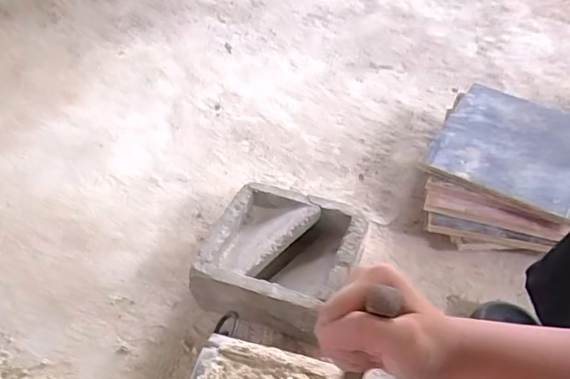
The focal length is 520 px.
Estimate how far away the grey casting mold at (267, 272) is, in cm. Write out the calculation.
Endpoints: (208, 235), (345, 279)
Real span ≈ 20.8 cm
Span in the image = √((345 − 208)² + (279 − 235)²) = 144 px
Distance from the camera = focal length × real span ÷ span in the image = 520 × 20.8 ÷ 144 = 75.1 cm
